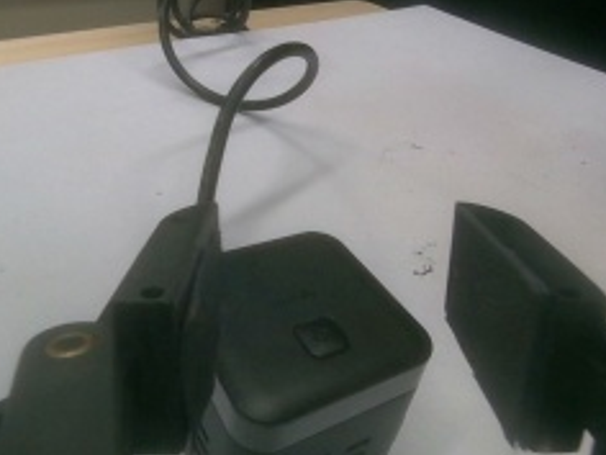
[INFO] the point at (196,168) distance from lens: 12 inches
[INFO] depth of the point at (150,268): 3 inches
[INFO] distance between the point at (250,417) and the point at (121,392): 3 inches
